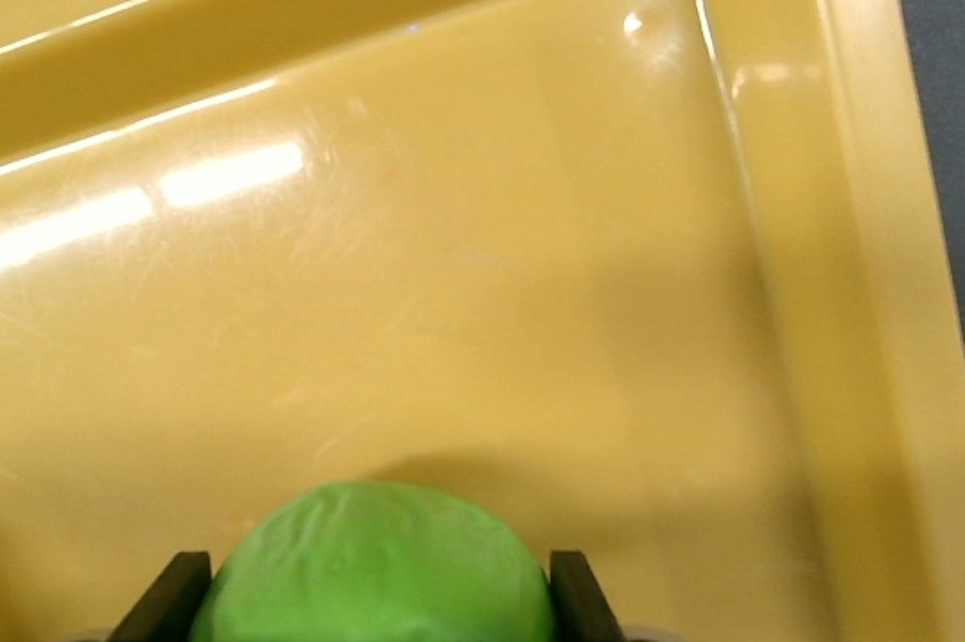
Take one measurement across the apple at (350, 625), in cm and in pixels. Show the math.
True span ≈ 6.4 cm
Edges: (194, 625), (555, 625)
Span in the image = 555 - 194 = 361 px
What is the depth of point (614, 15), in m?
0.159
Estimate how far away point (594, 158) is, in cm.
16.4
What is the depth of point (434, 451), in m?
0.177
